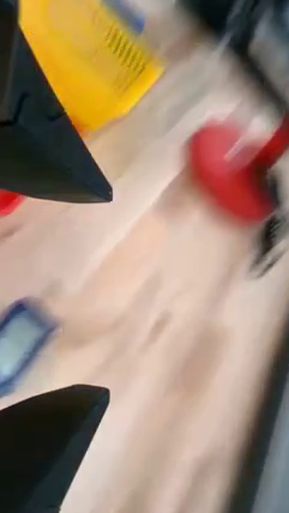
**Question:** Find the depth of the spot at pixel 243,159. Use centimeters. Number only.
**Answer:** 51

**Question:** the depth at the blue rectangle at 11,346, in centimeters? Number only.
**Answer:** 28

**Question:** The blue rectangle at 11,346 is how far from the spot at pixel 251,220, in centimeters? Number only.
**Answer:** 34

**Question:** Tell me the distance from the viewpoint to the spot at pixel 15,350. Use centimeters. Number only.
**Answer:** 28

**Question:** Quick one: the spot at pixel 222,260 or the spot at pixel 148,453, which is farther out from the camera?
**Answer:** spot at pixel 222,260

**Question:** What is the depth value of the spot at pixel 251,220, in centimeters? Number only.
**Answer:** 50

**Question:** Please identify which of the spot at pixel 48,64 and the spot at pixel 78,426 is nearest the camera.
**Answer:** spot at pixel 78,426

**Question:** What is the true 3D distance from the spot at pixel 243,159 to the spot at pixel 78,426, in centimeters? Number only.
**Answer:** 48

